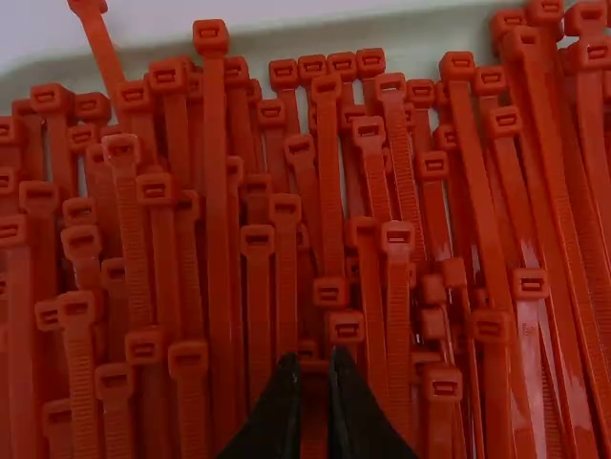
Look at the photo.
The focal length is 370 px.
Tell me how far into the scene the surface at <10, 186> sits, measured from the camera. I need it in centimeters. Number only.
10.3

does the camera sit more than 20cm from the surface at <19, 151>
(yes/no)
No.

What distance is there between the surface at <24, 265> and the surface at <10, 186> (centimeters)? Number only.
2.4

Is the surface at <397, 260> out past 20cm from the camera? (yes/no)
No.

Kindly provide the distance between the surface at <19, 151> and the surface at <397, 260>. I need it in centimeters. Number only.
11.4

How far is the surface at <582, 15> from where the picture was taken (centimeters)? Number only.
10.9

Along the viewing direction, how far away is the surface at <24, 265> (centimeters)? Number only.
9.6

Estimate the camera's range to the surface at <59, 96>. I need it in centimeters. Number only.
11.0

